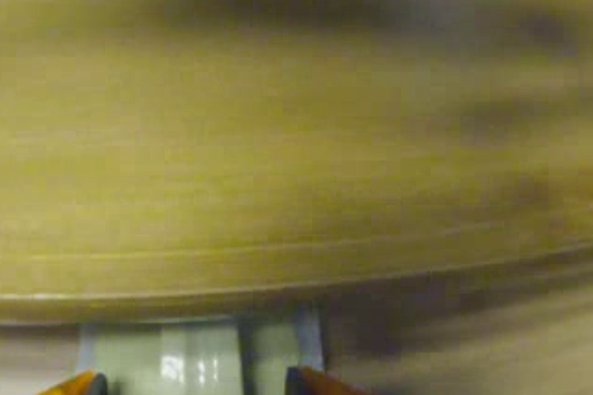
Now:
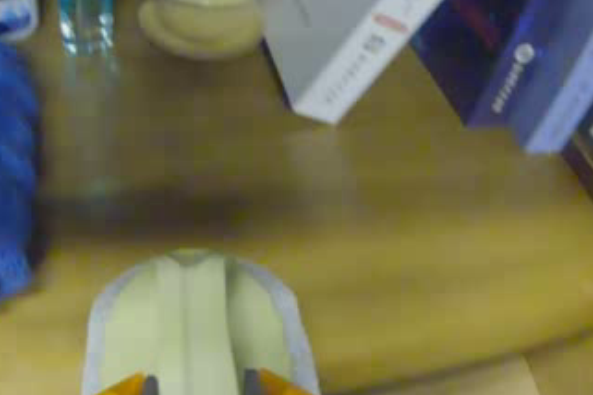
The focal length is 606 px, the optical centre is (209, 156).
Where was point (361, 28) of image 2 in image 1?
out of view
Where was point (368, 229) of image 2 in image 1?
out of view
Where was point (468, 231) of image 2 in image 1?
out of view
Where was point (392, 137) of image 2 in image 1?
out of view
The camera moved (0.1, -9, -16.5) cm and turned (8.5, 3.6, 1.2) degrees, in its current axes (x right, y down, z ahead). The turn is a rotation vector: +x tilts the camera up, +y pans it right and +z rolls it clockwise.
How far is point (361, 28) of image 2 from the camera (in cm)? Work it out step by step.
In image 1: out of view, so can't triangulate
Estimated depth: about 32.3 cm
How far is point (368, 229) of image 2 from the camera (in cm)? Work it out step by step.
In image 1: out of view, so can't triangulate
Estimated depth: about 32.1 cm
